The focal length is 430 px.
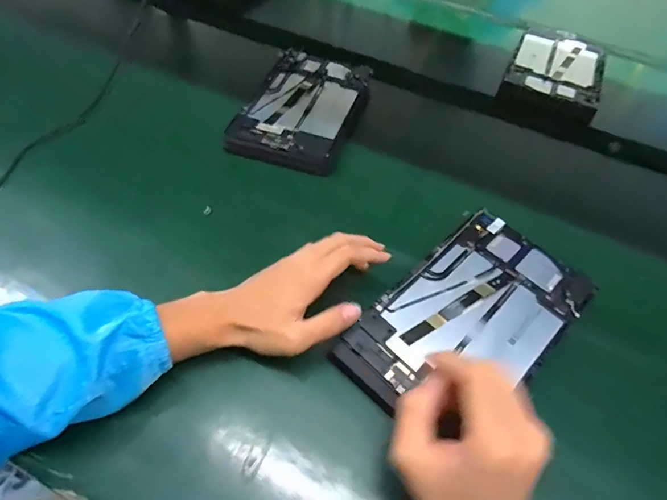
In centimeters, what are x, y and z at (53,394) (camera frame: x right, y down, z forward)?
(-21.9, 11.3, 33.2)

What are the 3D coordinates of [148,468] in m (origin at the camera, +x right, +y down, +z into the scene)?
(-0.153, 0.181, 0.351)

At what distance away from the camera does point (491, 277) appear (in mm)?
446

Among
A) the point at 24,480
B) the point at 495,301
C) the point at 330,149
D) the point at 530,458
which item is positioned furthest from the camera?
the point at 24,480

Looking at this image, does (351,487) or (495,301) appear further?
(495,301)

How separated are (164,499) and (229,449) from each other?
60mm

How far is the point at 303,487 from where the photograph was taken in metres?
0.351

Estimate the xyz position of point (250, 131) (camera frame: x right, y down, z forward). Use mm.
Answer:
(-113, -163, 583)

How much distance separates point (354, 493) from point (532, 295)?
0.259 metres

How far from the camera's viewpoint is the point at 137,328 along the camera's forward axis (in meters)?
0.352

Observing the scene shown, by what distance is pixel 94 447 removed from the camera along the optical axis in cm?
36.2

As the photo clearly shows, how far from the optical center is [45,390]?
1.080ft

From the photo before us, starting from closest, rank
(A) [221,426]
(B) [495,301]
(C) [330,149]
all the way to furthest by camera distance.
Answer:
(A) [221,426], (B) [495,301], (C) [330,149]

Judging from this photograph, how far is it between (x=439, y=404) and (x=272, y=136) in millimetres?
417

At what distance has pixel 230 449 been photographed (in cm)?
36.2

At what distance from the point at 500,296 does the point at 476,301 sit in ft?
0.094

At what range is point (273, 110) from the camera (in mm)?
621

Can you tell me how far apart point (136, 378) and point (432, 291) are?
0.938ft

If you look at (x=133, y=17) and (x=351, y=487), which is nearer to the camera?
(x=351, y=487)

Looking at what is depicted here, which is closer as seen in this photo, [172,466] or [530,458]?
[530,458]

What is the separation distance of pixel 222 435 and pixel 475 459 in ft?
0.697

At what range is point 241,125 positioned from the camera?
0.586 meters

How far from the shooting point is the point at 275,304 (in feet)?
1.260
